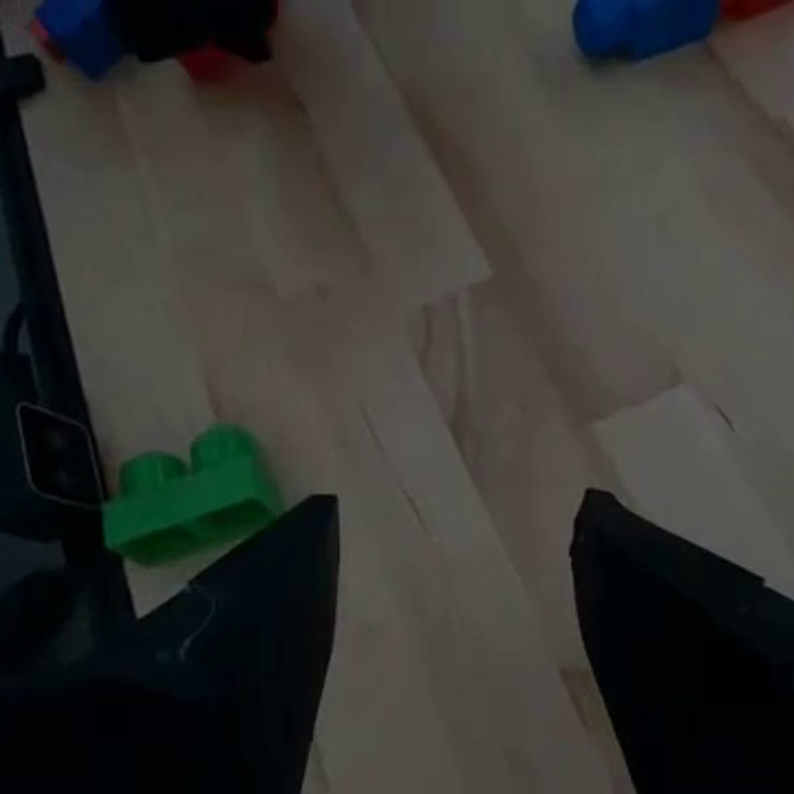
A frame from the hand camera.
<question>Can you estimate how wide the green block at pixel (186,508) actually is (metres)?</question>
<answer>0.041 m or so.</answer>
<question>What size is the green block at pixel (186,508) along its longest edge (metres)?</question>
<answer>close to 0.066 m</answer>
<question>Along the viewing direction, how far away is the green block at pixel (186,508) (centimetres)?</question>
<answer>About 27.2 cm from the camera.</answer>
